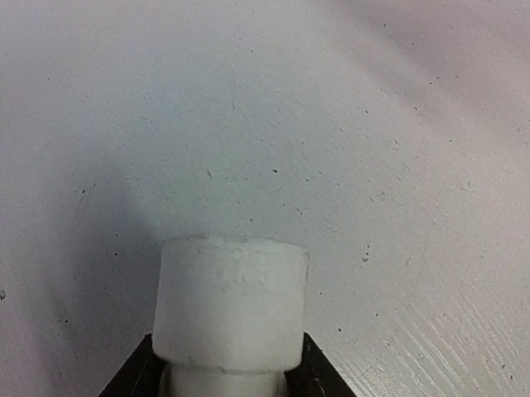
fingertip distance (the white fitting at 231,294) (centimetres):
2.9
